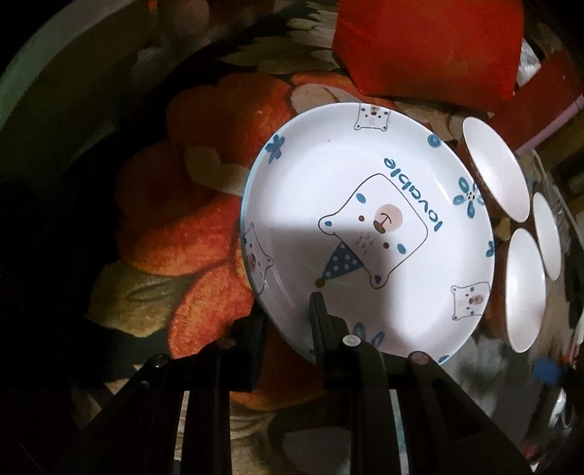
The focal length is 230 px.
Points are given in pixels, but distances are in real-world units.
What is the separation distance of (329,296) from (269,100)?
0.581ft

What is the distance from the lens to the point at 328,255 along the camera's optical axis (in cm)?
13.8

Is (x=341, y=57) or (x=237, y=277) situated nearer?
(x=237, y=277)

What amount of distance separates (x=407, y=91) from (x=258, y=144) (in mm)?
178

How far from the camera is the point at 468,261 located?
0.135 m

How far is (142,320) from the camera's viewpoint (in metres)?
0.125

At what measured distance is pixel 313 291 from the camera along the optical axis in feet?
0.426

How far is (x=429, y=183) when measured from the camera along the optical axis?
0.515 feet

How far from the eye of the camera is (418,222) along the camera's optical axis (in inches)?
5.98

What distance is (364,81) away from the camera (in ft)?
0.588

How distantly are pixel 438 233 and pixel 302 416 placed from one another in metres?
0.170

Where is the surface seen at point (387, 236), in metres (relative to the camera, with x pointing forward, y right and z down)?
(0.146, 0.067, -0.005)

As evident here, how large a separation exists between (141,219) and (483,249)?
0.860ft

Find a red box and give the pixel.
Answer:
(431, 48)

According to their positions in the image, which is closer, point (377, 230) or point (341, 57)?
point (377, 230)

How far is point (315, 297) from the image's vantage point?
11.4 centimetres

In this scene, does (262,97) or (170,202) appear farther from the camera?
(262,97)

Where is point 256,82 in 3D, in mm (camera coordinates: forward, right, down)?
(184, -35, -163)
